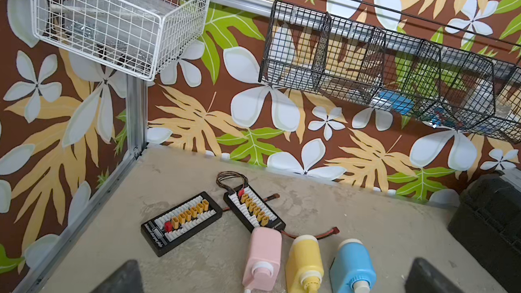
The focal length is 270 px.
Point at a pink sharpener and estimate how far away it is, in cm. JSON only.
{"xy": [263, 263], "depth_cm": 43.3}
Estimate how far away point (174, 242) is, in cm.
49.1
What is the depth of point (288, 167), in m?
0.79
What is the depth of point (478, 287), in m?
0.58
